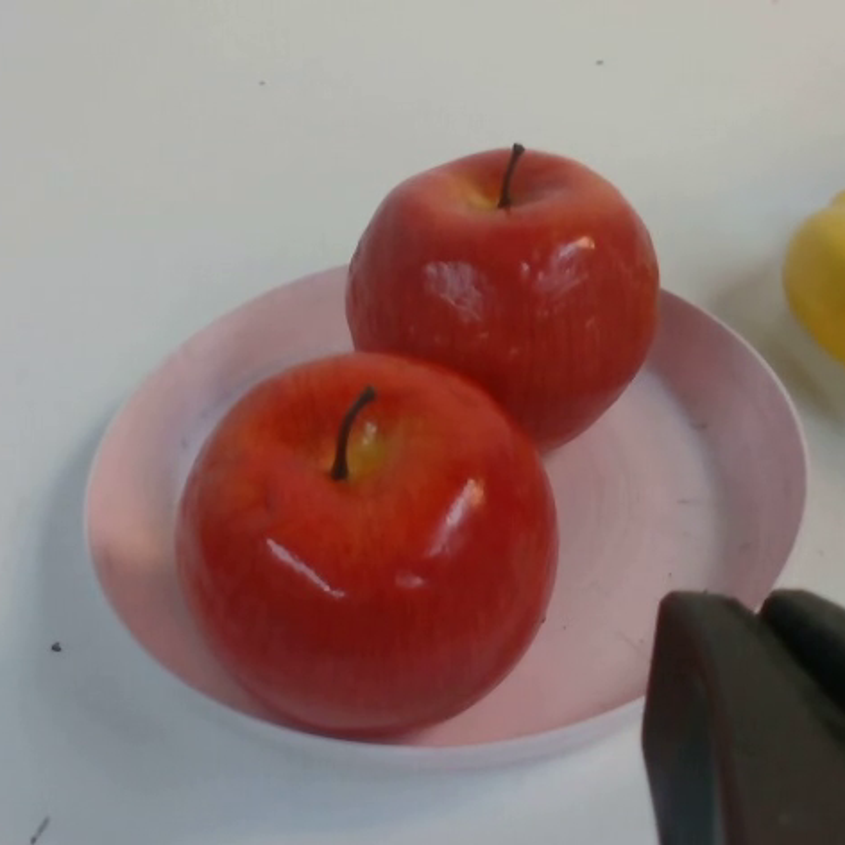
(1) As the camera sees it, on which side, right or left, is the apple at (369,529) free to be touched without a sideways swipe also catching the banana?
Solution: left
(2) To widen the gap between the apple and the banana by moving only the banana, should it be shoved right or left in the image?
Solution: right
(3) If your eyes travel down the frame, which of the apple or the banana is the final one they meet?
Solution: the apple
(4) A gripper starting at the camera moves straight at a fixed speed. Which of the banana or the apple takes more time to reach?
Solution: the banana
